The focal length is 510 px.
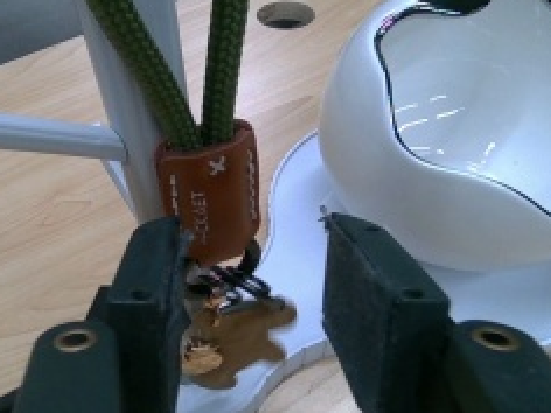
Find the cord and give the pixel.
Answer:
(222, 43)

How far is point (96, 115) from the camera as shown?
34.2 cm

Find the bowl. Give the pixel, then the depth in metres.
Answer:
[514, 124], 0.278 metres

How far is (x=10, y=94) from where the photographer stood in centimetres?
35.7

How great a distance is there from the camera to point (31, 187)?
0.964 feet

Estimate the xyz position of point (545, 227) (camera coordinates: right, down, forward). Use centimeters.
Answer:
(9.4, 0.8, 19.4)

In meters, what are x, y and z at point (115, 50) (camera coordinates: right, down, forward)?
(-0.032, -0.032, 0.100)

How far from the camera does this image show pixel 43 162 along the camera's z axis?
0.309 m

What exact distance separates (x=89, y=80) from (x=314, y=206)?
0.209 meters

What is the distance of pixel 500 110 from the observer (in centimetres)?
27.9

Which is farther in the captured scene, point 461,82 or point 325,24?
point 325,24

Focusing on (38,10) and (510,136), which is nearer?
(510,136)

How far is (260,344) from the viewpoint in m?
0.197

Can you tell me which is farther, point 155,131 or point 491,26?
point 491,26

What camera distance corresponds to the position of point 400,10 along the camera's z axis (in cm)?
21.4

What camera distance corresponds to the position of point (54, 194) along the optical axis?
11.45 inches

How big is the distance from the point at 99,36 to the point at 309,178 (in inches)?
7.96

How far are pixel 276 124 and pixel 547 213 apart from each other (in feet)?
0.607

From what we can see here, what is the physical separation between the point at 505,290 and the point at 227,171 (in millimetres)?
192
